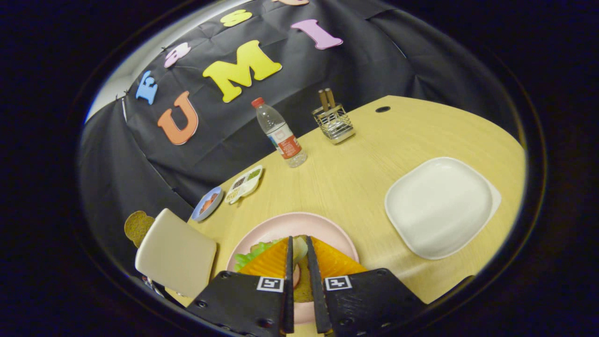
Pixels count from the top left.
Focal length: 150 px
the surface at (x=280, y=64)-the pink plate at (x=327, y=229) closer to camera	the pink plate at (x=327, y=229)
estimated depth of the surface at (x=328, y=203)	9.6 in
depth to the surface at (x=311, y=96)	26.0 in
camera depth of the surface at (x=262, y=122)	13.9 in
